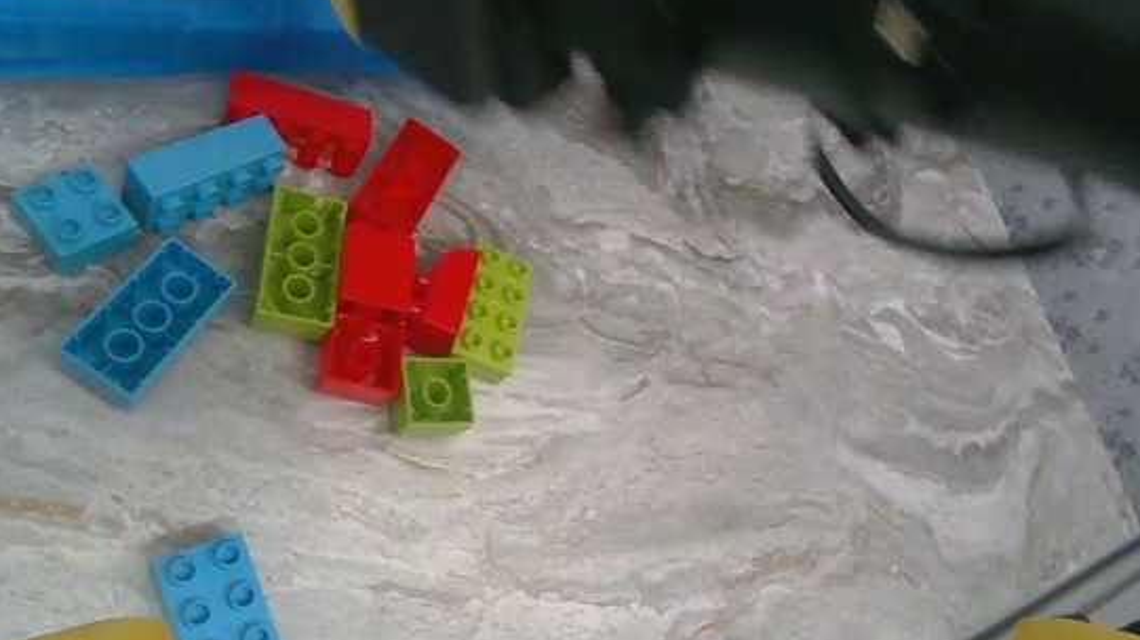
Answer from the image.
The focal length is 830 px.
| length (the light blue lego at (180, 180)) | 2.7 inches |
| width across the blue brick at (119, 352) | 1.4 inches |
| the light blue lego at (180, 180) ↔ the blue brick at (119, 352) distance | 2.9 inches |
